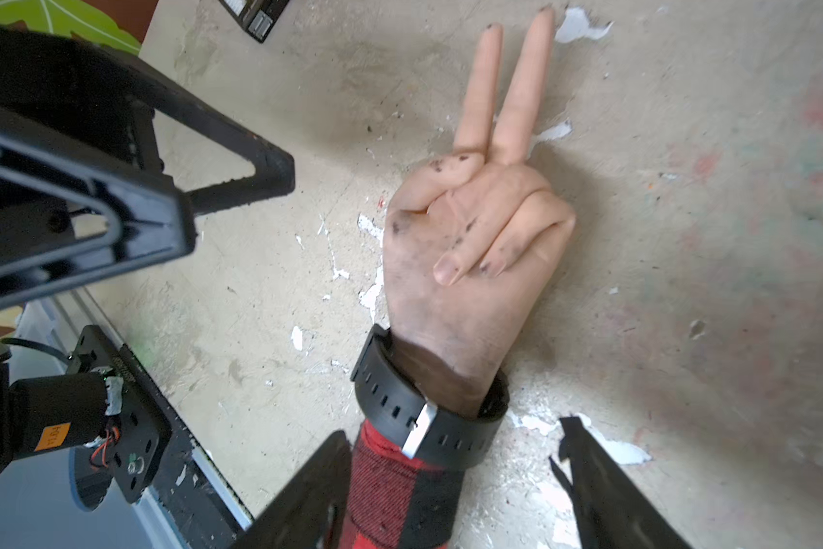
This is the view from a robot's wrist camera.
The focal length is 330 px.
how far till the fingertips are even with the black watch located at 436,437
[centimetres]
Roughly 2.3 centimetres

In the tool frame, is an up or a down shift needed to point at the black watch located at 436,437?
Down

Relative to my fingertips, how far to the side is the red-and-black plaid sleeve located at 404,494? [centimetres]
Left: 2.2 centimetres

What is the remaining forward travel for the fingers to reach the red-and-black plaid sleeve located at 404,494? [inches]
Roughly 0.7 inches

